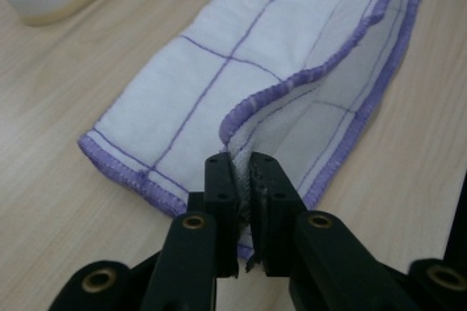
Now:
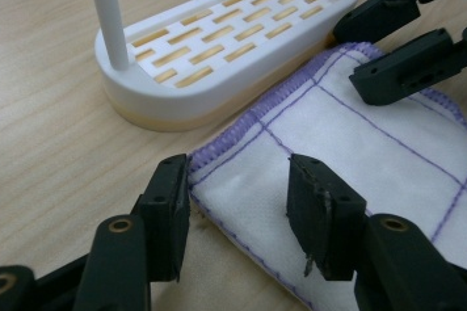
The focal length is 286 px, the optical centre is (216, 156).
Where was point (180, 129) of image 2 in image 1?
[57, 18]
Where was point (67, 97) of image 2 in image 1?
[2, 27]
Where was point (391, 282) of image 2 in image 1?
on the gripper
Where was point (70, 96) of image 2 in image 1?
[4, 26]
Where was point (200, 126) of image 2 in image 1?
[69, 15]
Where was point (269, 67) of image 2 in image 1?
out of view
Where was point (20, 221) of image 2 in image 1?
out of view
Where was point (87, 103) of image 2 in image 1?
[12, 26]
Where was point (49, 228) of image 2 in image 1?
out of view
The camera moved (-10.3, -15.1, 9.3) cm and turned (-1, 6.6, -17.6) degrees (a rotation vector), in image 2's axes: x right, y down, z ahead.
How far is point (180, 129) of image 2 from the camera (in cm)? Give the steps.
Match in image 1: (57, 18)
Lens distortion: small
With the camera's turn undone = (57, 18) rotated by (1, -6.6, 17.6) degrees = (65, -48)
Shift in y = -48 - 129 = -177 px
Pixels from centre = -48 - 156 = -204 px
Depth = (focal length · move down - pixels from centre · move ahead) / shift = (286 · (-15.1) - (-204) · 9.3) / (-177) = (-4318.6 - (-1897.2)) / (-177) = -2421.4 / (-177) = 13.7 cm
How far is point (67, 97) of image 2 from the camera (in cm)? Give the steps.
Match in image 1: (2, 27)
Lens distortion: small
With the camera's turn undone = (2, 27) rotated by (1, -6.6, 17.6) degrees = (1, -61)
Shift in y = -61 - 97 = -158 px
Pixels from centre = -61 - 156 = -217 px
Depth = (focal length · move down - pixels from centre · move ahead) / shift = (286 · (-15.1) - (-217) · 9.3) / (-158) = (-4318.6 - (-2018.1)) / (-158) = -2300.5 / (-158) = 14.6 cm
